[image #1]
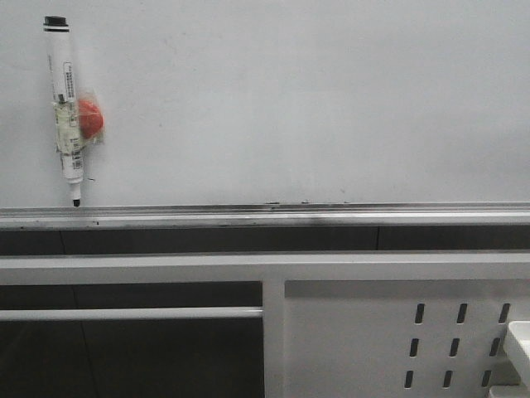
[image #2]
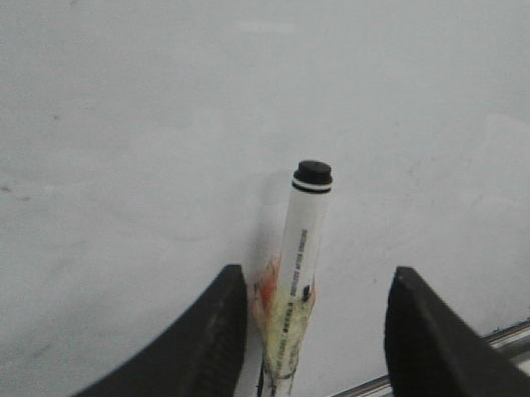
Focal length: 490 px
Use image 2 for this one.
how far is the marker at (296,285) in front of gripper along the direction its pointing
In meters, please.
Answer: 0.067
